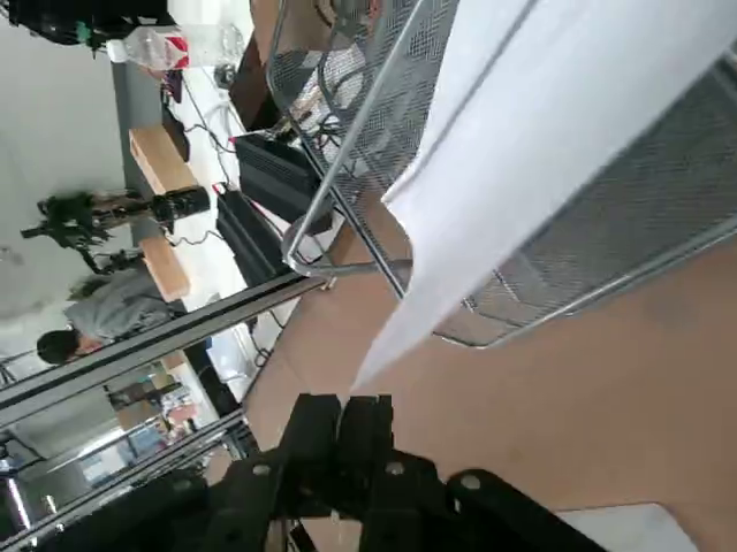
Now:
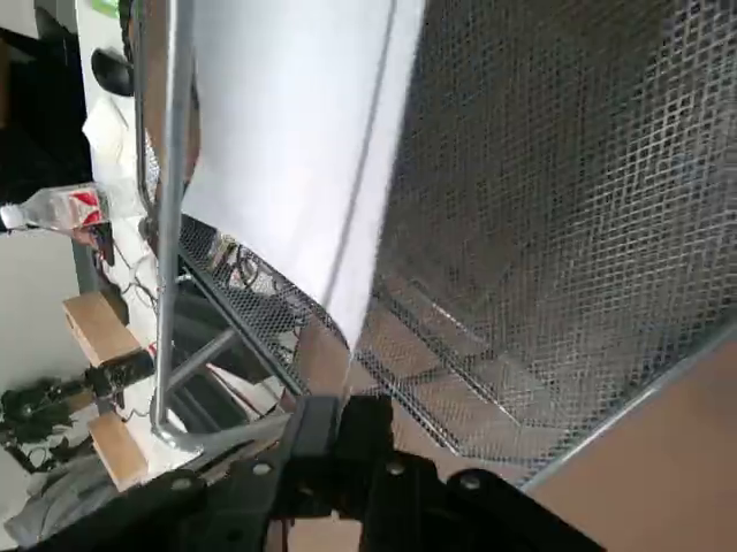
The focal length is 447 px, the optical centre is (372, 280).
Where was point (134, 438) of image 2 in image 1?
[180, 262]
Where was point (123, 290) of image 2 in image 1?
[187, 129]
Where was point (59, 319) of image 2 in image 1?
[98, 136]
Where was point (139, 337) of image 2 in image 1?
[198, 175]
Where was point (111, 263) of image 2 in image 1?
[177, 101]
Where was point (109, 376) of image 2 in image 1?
[172, 205]
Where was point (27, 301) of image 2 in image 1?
[68, 113]
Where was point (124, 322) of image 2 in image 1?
[185, 159]
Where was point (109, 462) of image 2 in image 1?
[158, 278]
